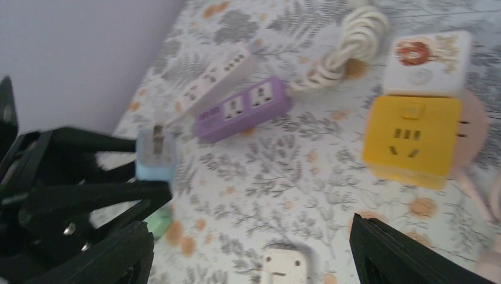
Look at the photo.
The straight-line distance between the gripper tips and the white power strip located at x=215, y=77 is 15.0 inches.
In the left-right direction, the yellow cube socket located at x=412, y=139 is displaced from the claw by 4.6 inches to the right.
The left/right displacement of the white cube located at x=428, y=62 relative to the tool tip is 5.4 inches to the right.
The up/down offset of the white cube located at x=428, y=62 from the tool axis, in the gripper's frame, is 1.7 inches up.
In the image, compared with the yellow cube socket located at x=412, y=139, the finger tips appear lower.
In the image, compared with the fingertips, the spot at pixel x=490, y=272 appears lower.
